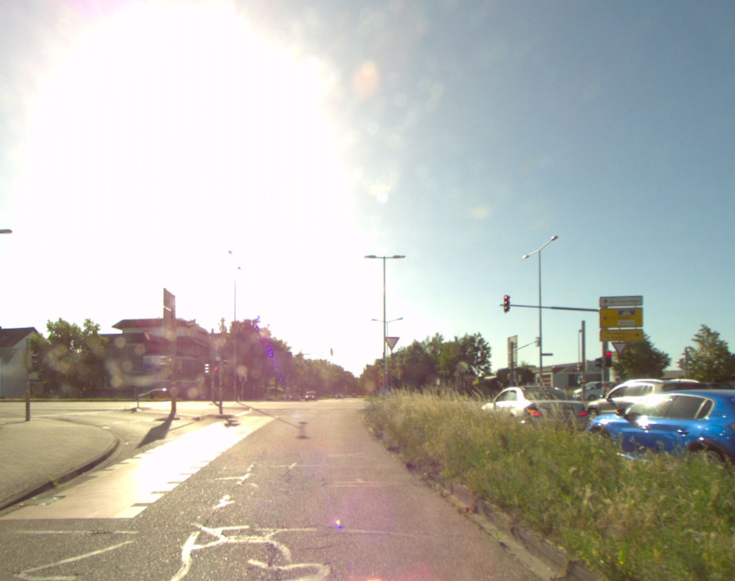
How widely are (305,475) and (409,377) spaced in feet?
225

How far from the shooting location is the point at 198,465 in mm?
8937

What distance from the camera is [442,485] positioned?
671cm

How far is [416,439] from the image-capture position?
1007cm

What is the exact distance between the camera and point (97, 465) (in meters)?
8.73

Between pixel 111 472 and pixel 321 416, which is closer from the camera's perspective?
pixel 111 472

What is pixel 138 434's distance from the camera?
1491 cm

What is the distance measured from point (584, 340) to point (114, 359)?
183 feet

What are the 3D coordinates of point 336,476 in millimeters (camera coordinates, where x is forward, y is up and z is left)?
(8178, -3352, 567)

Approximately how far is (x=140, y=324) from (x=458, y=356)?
50.4 m

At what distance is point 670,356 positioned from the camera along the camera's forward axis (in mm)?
61124

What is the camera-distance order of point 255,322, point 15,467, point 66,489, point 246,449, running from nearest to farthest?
1. point 66,489
2. point 15,467
3. point 246,449
4. point 255,322

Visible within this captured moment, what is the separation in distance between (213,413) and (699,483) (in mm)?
22082

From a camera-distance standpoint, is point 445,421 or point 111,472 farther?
point 445,421

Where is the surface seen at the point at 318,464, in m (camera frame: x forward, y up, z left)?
(9.45, -3.62, 1.04)

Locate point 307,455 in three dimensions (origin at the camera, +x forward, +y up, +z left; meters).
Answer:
(10.71, -3.88, 1.43)

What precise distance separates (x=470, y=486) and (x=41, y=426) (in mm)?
17355

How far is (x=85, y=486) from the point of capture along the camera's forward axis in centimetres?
713

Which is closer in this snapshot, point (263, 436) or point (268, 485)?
point (268, 485)

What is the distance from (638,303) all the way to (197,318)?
2530cm

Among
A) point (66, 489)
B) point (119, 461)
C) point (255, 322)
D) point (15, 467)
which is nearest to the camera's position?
point (66, 489)

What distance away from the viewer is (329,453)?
1090 centimetres

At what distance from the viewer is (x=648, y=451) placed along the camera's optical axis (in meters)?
8.16
